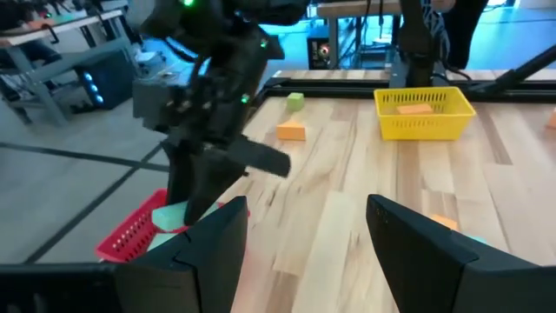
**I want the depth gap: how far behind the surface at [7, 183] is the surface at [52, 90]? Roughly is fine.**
In this image, the surface at [52, 90] is behind the surface at [7, 183] by roughly 1.0 m.

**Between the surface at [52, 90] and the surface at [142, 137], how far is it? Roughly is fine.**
Going straight from the surface at [142, 137] to the surface at [52, 90] covers 1.6 m.

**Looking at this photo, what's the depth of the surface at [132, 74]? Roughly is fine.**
The surface at [132, 74] is at a depth of 3.2 m.

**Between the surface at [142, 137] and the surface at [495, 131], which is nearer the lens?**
Measured from the camera, the closer of the surface at [495, 131] and the surface at [142, 137] is the surface at [495, 131].

